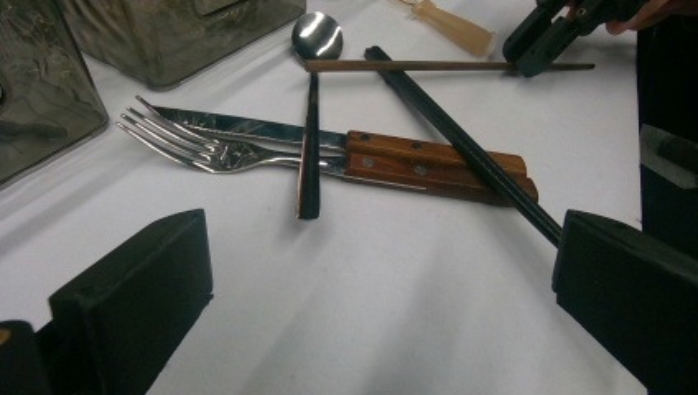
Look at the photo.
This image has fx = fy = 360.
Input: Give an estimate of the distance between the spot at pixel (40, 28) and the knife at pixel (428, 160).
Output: 17.4 centimeters
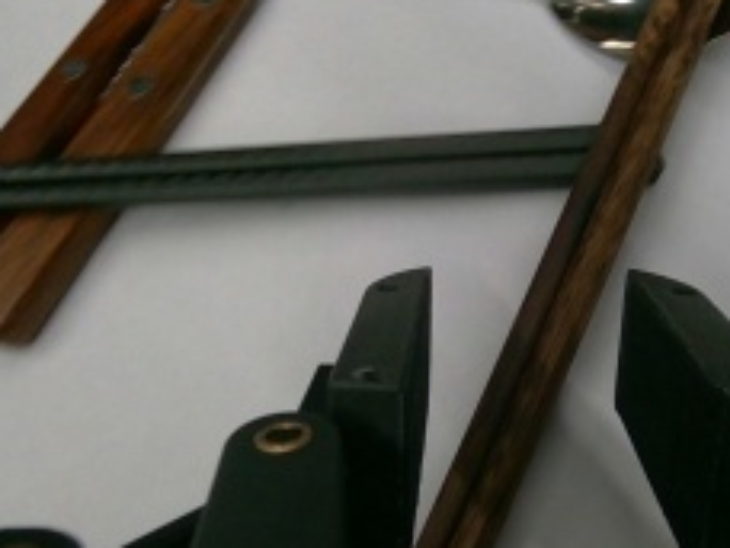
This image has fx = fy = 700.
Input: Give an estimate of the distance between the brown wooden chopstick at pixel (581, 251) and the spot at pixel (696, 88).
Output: 5.0 centimeters
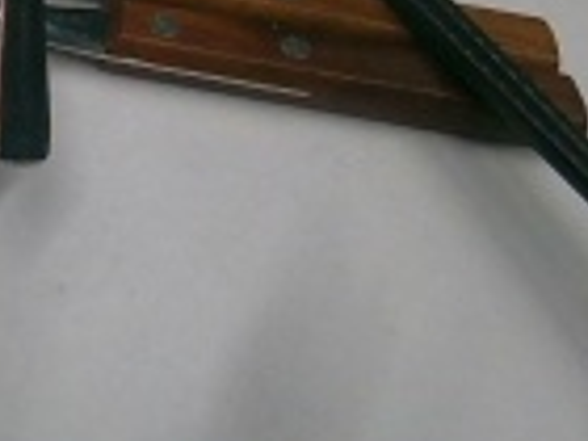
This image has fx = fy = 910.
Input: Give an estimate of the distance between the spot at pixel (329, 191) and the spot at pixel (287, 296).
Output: 2.6 centimeters
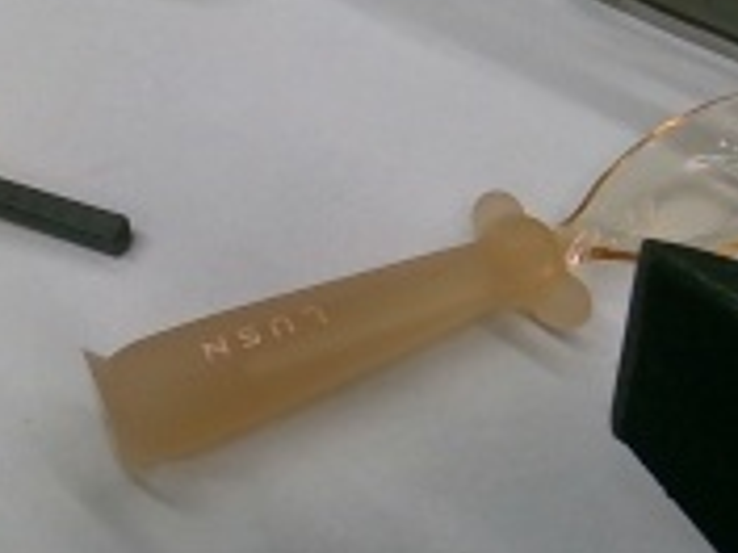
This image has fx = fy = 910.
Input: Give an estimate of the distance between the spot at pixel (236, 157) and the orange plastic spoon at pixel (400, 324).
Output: 5.2 centimeters
